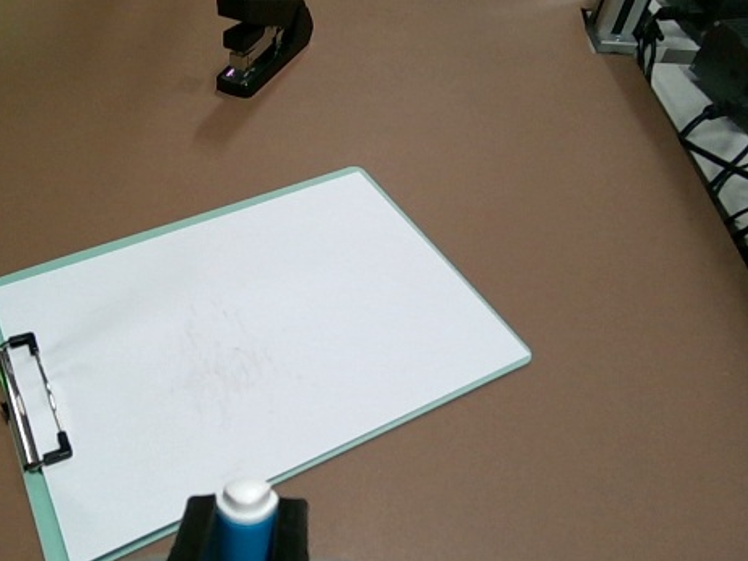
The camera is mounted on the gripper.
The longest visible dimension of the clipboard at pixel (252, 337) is 31 centimetres.
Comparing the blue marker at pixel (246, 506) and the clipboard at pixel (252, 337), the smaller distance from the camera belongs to the blue marker.
